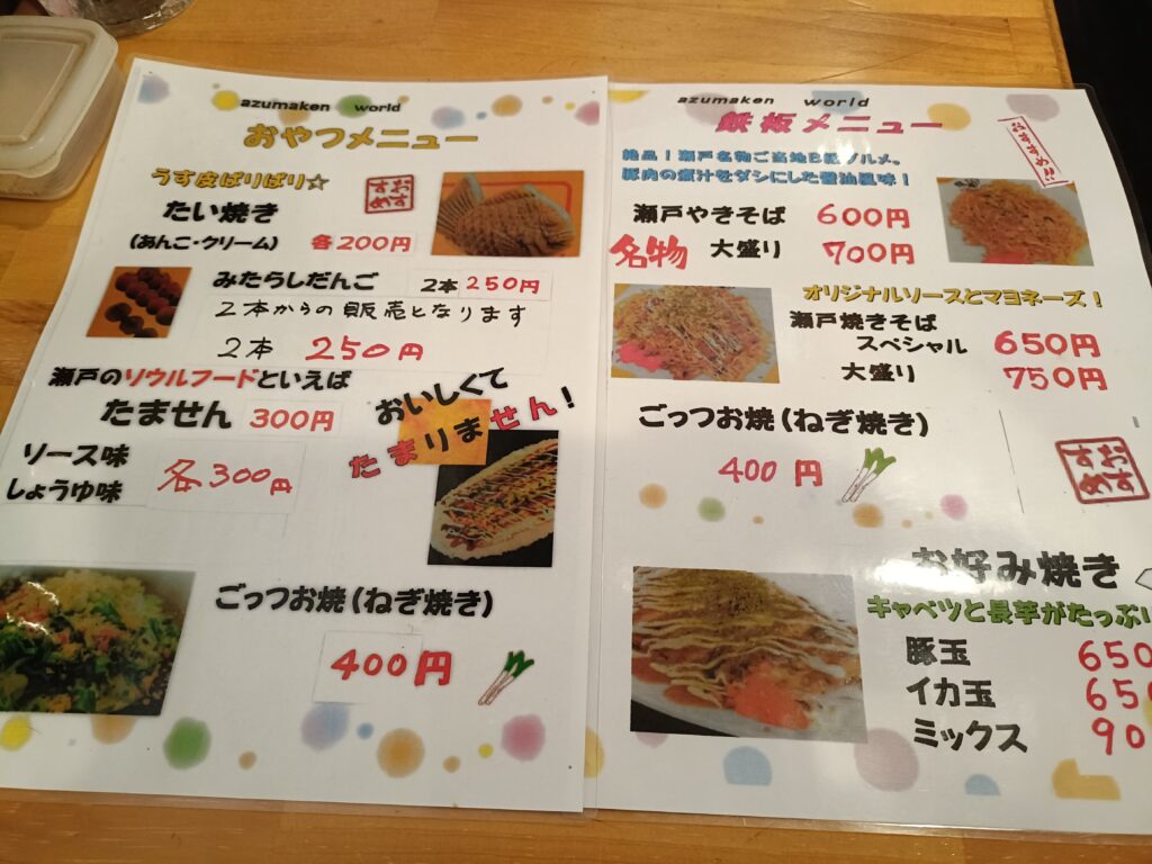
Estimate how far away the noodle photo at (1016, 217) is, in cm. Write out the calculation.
Opposite edges: (946, 221), (1083, 222)
Real span ≈ 5.5 cm
Span in the image = √((1083 - 946)² + (222 - 221)²) = 137 px
Focal length ≈ 830 px
Distance = focal length × real span / span in the image = 830 × 5.5 / 137 = 33.3 cm
